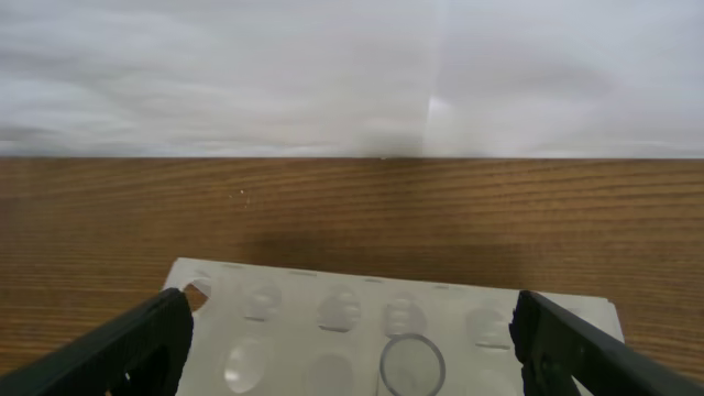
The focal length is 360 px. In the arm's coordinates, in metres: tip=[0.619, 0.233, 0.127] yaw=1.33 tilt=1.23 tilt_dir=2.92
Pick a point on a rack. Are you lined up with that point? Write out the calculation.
Rack: pixel (329, 319)
Going straight down, the gripper lands at: (366, 348)
Error right in the image ≈ -0.014 m
Error up in the image ≈ 0.010 m
Image right, in the arm's axes = (cos(yaw), sin(yaw)) = (cos(1.33), sin(1.33)) = (0.238, 0.971)
Image up, in the arm's axes = (-sin(yaw), cos(yaw)) = (-0.971, 0.238)
Move = error right × image right + error up × image up = -0.014 × (0.238, 0.971) + 0.010 × (-0.971, 0.238) = (-0.013, -0.011) m
Target = tip + move = (0.619, 0.233) + (-0.013, -0.011) = (0.606, 0.222) m
Distance to move = √((-0.013)² + (-0.011)²) = 0.017 m
Lined up (within 0.02 m)? 0.017 < 0.02, so yes
